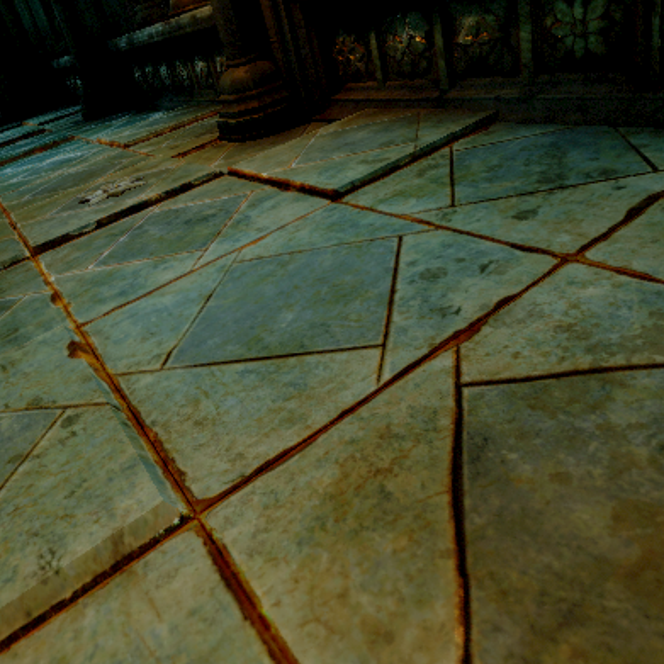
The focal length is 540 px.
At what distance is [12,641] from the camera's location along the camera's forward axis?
79 centimetres

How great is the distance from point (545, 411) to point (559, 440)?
2.5 inches

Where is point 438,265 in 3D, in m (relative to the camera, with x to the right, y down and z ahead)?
(0.27, -0.18, 1.43)

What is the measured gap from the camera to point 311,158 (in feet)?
7.86

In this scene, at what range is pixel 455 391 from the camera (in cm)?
104

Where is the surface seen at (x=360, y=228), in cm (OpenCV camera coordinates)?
(9, -34, 173)

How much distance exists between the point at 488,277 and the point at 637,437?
0.54 m

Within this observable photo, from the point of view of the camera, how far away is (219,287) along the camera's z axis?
5.22ft

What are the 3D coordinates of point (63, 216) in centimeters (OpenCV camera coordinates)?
(-134, -58, 254)

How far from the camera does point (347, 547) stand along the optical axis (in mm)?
820

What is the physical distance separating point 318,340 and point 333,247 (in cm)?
49

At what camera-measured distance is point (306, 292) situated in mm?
1455

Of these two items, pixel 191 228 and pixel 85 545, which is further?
pixel 191 228

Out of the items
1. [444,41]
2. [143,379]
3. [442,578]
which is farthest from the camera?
[444,41]

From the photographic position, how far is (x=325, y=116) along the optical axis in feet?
10.7

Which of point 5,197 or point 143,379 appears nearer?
point 143,379

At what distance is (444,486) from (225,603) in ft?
1.17

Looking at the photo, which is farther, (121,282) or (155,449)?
(121,282)

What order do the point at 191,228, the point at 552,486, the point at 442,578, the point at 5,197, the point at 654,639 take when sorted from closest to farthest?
1. the point at 654,639
2. the point at 442,578
3. the point at 552,486
4. the point at 191,228
5. the point at 5,197

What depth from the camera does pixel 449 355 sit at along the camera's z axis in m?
1.12

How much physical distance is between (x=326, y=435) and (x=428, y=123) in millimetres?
1888

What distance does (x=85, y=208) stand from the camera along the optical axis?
2.58 meters

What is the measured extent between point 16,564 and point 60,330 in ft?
2.60
